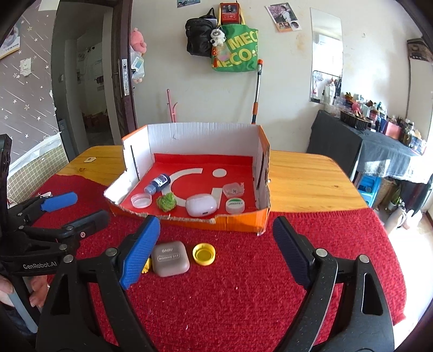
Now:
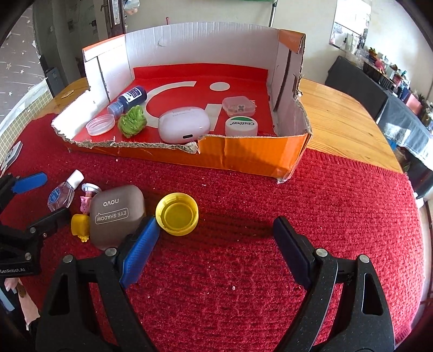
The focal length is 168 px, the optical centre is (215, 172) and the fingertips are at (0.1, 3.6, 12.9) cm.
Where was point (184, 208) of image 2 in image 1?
[206, 251]
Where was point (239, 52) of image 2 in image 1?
[232, 144]
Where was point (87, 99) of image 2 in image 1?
[125, 178]
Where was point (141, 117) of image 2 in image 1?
[174, 199]
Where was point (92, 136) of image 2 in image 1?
[137, 208]
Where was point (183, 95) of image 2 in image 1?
[195, 181]
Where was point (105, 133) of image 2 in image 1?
[147, 207]
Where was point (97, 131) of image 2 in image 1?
[140, 205]
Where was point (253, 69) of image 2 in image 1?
[242, 157]
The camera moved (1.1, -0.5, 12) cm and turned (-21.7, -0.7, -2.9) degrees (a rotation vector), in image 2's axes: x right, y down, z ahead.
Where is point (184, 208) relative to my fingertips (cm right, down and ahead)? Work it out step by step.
Same point in image 1: (206, 251)
Lens distortion: too large to triangulate
Depth by eye ≈ 11.9 cm
Right of the camera = (x - centre x) · depth / focal length = (184 - 215) · 11.9 / 168 = -2.2 cm
Down from the camera = (y - centre y) · depth / focal length = (208 - 172) · 11.9 / 168 = 2.6 cm
From the fingertips = (right, down, depth) - fingertips = (-2.2, 2.6, 11.9) - (0.1, 3.6, 12.9) = (-2.3, -1.0, -1.0) cm
Between the fingers? maybe
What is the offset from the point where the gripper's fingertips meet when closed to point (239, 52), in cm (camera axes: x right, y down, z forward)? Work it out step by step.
Same point in image 1: (232, 144)
Lens distortion: too large to triangulate
Depth by eye ≈ 22.2 cm
Right of the camera ≈ 4.0 cm
Down from the camera ≈ -19.8 cm
From the fingertips = (right, down, depth) - fingertips = (4.0, -19.8, 22.2) - (0.1, 3.6, 12.9) = (3.9, -23.4, 9.3) cm
Between the fingers? no
